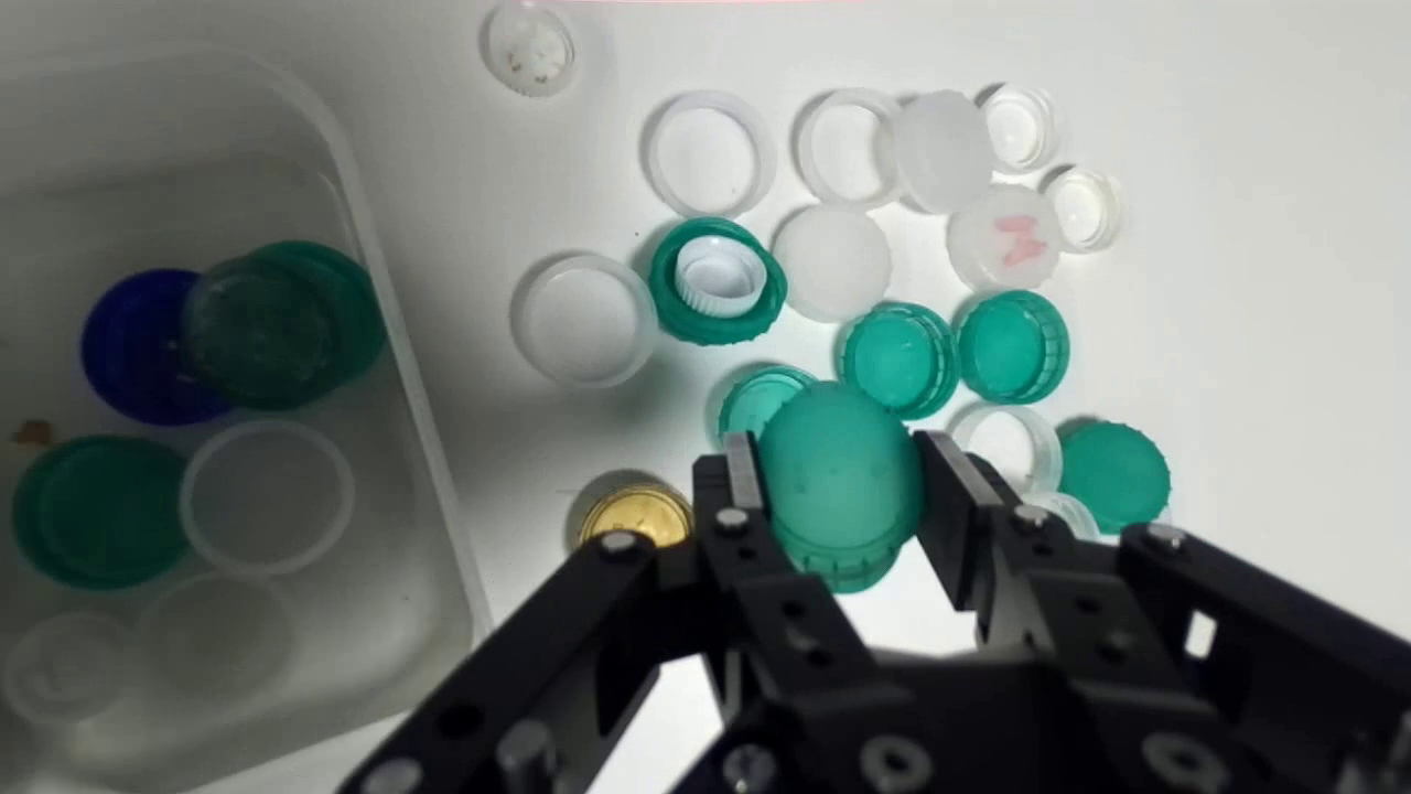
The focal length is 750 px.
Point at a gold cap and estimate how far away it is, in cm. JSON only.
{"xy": [644, 512], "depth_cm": 23.4}
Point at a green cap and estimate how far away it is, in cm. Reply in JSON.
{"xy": [842, 485], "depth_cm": 15.5}
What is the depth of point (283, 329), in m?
0.184
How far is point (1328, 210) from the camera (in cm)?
31.2
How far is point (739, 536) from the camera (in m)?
0.121
